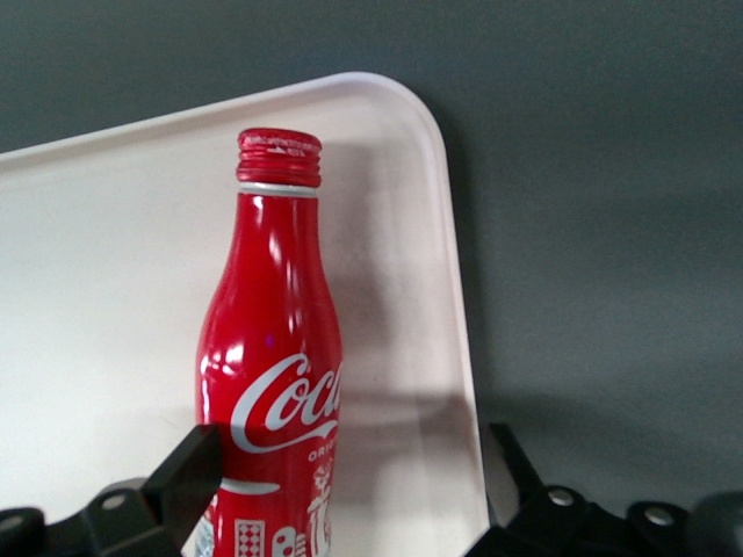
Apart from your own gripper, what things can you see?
A red Coca-Cola bottle, a whitish tray and a dark grey surface
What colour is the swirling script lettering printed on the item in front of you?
White
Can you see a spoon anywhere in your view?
No, there is no spoon in view.
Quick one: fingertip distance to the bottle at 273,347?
Close to 4.3 cm.
